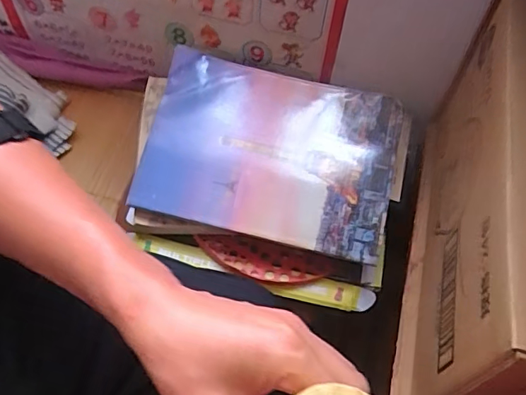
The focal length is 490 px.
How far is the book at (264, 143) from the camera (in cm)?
51.2
